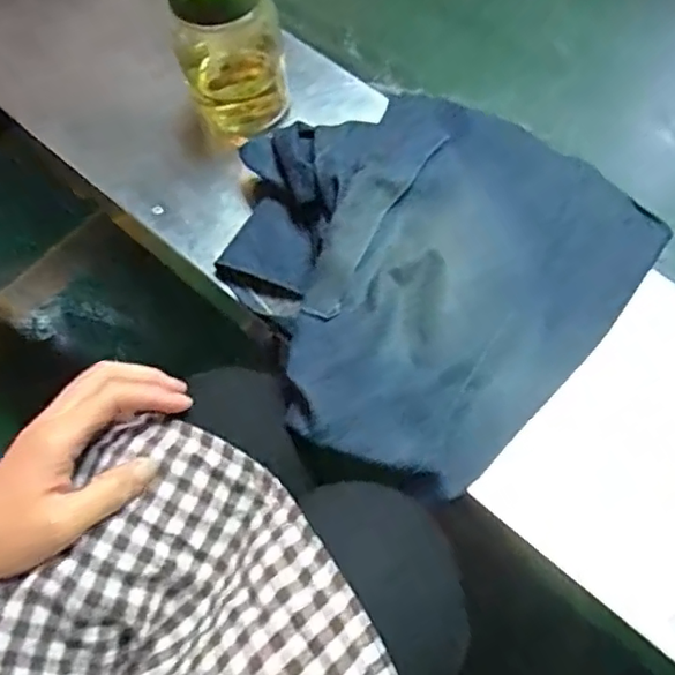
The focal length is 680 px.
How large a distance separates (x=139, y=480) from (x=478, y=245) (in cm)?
27.4

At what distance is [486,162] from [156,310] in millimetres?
991

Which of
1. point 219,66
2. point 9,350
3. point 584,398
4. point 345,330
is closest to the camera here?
point 345,330

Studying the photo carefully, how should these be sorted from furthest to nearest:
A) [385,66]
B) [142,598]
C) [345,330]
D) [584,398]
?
[385,66]
[584,398]
[345,330]
[142,598]

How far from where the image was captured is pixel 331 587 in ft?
1.240

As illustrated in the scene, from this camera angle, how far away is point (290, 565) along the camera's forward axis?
39.0 centimetres

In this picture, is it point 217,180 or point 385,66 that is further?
point 385,66

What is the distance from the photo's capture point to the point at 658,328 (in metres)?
0.526

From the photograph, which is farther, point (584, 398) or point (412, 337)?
point (584, 398)

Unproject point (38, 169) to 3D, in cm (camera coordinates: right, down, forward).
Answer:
(-61.0, -34.9, 141.0)

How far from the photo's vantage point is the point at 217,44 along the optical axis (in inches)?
22.81

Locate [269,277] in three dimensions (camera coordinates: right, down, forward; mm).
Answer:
(-52, -48, 529)

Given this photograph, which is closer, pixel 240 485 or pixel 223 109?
pixel 240 485

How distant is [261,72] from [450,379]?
31.4cm

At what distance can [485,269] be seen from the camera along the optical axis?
1.578 feet

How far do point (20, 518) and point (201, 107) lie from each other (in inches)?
14.93

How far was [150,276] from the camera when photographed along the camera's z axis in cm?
139.3

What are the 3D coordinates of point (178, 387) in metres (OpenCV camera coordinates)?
(-0.101, 0.030, 0.447)

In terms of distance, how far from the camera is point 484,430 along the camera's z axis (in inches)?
19.12

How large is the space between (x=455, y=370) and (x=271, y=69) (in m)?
0.310

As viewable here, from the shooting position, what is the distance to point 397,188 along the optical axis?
501 millimetres

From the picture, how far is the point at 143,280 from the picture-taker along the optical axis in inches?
54.64

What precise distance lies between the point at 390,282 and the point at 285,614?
21.9cm
